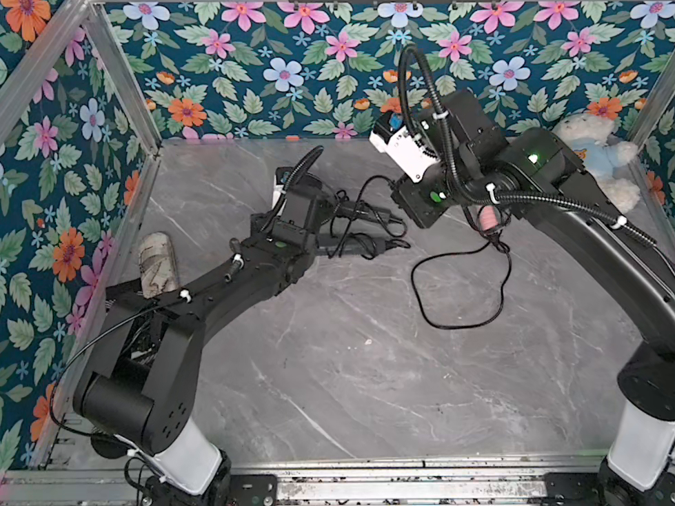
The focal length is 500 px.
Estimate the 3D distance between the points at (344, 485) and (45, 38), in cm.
87.0
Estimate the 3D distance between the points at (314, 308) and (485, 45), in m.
0.64
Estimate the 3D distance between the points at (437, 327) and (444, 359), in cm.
5.6
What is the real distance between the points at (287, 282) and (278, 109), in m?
0.61
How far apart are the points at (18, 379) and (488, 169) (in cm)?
82.5
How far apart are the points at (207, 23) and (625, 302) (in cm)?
89.9
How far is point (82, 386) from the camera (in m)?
0.47
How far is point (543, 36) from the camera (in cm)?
104.8
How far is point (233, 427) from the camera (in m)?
0.83
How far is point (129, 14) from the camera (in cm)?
100.3
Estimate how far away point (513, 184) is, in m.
0.48
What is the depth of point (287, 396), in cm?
85.5
